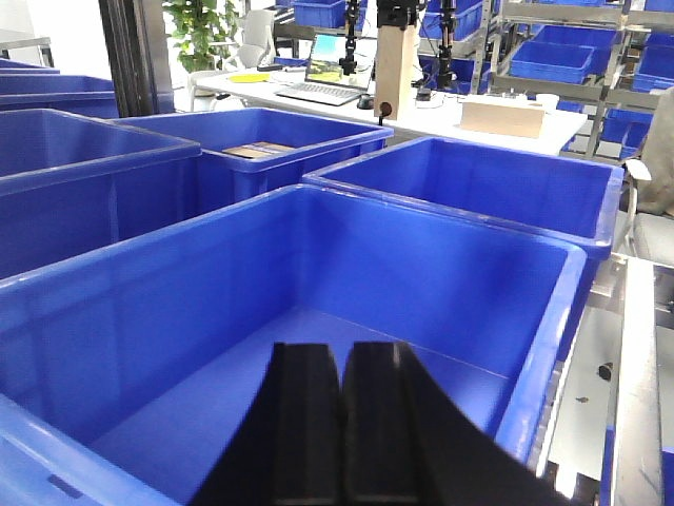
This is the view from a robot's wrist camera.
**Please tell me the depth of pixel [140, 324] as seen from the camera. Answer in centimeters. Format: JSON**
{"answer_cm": 42.2}

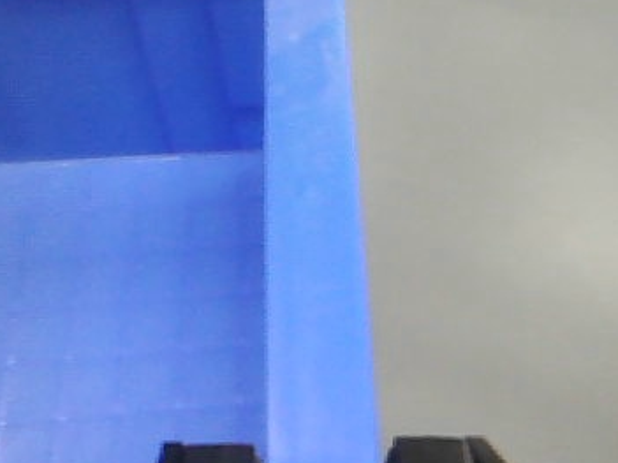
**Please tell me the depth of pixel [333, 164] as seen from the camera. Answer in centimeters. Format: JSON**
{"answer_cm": 14.5}

